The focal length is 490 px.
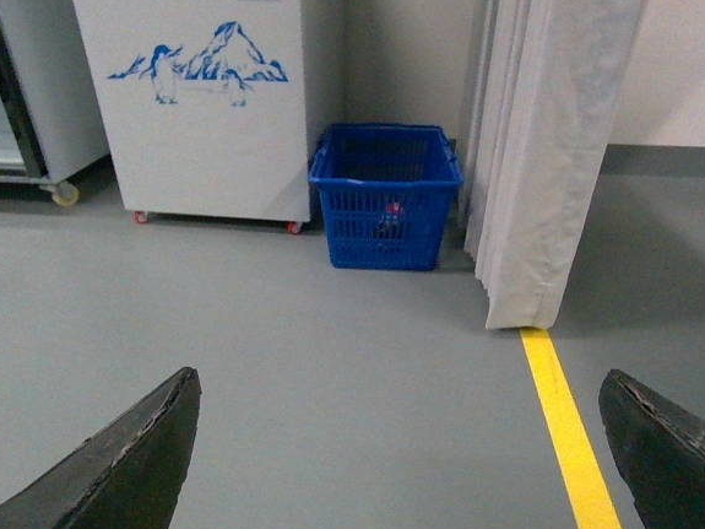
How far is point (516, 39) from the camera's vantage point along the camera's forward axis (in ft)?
2.57

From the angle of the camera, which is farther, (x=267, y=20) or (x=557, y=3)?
(x=267, y=20)

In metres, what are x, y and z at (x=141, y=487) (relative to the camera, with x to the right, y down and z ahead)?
(-0.034, 0.036, 0.077)

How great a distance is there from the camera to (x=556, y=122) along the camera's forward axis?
2.392ft

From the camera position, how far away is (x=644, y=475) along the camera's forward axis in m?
0.09

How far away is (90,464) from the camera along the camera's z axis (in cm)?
7.2

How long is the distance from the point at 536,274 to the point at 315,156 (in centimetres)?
57.4

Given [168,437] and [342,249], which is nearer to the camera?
[168,437]

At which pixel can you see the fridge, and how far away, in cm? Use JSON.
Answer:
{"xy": [196, 95], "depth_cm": 105.5}

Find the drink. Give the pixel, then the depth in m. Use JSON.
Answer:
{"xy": [392, 209], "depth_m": 1.049}

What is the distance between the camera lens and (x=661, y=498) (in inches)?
3.20

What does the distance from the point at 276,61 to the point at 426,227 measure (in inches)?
18.19

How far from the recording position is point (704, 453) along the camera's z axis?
0.240ft

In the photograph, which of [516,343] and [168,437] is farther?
[516,343]

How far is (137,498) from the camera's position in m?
0.08

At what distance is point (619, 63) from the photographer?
67.7 cm

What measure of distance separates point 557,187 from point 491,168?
0.21m

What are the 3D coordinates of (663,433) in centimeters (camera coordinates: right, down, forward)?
(5.2, 2.8, 8.0)

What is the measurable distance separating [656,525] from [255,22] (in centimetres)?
105.1
